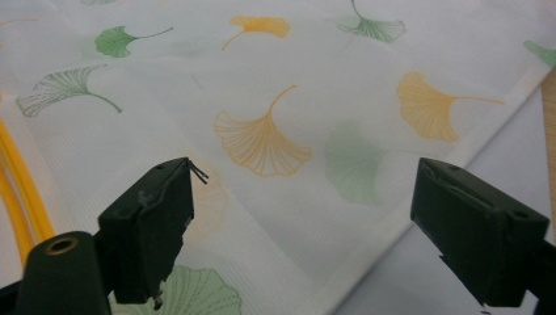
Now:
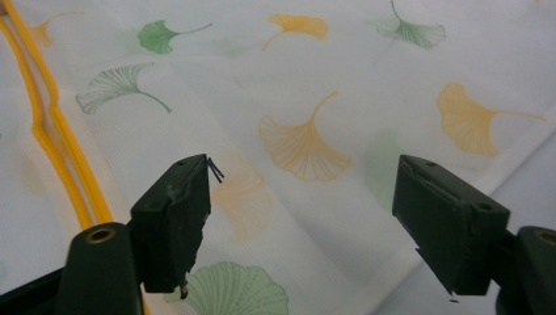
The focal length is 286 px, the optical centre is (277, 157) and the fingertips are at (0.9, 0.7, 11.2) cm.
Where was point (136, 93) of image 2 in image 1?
[85, 95]
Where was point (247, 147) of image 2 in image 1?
[202, 144]
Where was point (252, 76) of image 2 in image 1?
[210, 75]
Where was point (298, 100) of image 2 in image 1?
[256, 95]
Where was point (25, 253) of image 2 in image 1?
out of view
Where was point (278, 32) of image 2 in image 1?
[239, 32]
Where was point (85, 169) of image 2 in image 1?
[24, 176]
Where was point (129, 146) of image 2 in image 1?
[73, 148]
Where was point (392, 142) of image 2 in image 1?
[353, 132]
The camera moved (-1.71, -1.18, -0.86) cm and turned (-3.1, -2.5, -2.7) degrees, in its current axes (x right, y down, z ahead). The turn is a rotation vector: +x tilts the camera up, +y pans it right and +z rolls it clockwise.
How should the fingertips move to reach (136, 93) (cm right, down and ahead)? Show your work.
Match in image 1: (85, 95)
Lens distortion: small
Corrected for the turn = (85, 95) rotated by (3.1, 2.5, 2.7) degrees = (104, 72)
Disparity in x = 104 - 136 = -32 px
Pixels from centre = 104 - 277 = -173 px
Depth = (focal length * move right - pixels from centre * move ahead) / disparity = (286 * (-1.71) - (-173) * (-0.86)) / (-32) = (-489.06 - 148.78) / (-32) = -637.84 / (-32) = 19.9 cm
Right of the camera = (x - centre x) * depth / focal length = (136 - 277) * 19.9 / 286 = -9.8 cm
Down from the camera = (y - centre y) * depth / focal length = (93 - 157) * 19.9 / 286 = -4.5 cm
Offset = (right, down, depth) - fingertips = (-9.8, -4.5, 19.9) - (0.9, 0.7, 11.2) = (-10.7, -5.2, 8.7) cm
Would the fingertips close on that exact spot? no
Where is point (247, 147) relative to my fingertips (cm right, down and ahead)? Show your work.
Match in image 1: (202, 144)
Lens distortion: small
Corrected for the turn = (202, 144) rotated by (3.1, 2.5, 2.7) degrees = (216, 125)
Disparity in x = 216 - 247 = -31 px
Pixels from centre = 216 - 277 = -61 px
Depth = (focal length * move right - pixels from centre * move ahead) / disparity = (286 * (-1.71) - (-61) * (-0.86)) / (-31) = (-489.06 - 52.46) / (-31) = -541.52 / (-31) = 17.5 cm
Right of the camera = (x - centre x) * depth / focal length = (247 - 277) * 17.5 / 286 = -1.8 cm
Down from the camera = (y - centre y) * depth / focal length = (147 - 157) * 17.5 / 286 = -0.6 cm
Offset = (right, down, depth) - fingertips = (-1.8, -0.6, 17.5) - (0.9, 0.7, 11.2) = (-2.7, -1.3, 6.3) cm
Would the fingertips close on that exact spot? no
